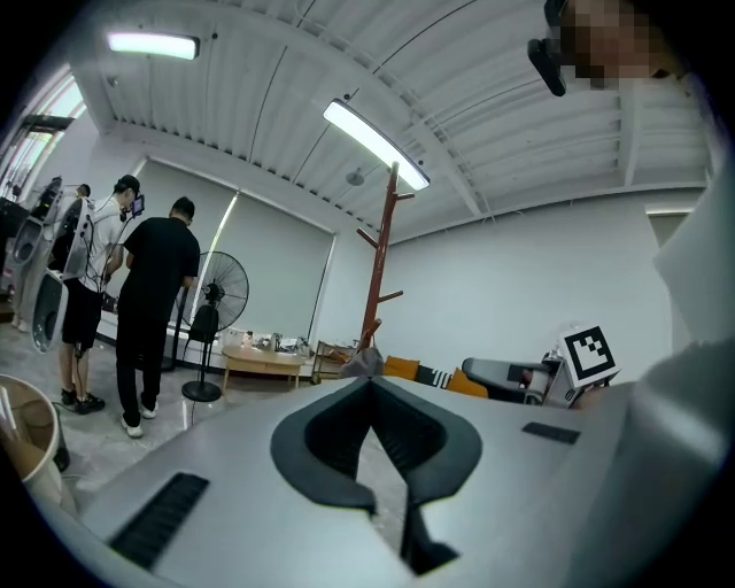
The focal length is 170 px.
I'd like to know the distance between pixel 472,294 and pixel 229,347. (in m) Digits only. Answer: 3.11
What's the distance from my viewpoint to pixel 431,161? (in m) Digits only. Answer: 1.60
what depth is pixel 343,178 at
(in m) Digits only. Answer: 2.13
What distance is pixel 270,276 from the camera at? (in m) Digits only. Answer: 2.40
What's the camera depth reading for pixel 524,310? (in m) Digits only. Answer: 1.50
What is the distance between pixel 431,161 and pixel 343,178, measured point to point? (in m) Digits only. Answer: 1.17
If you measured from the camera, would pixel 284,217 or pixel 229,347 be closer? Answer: pixel 229,347
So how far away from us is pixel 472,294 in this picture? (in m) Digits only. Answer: 2.01
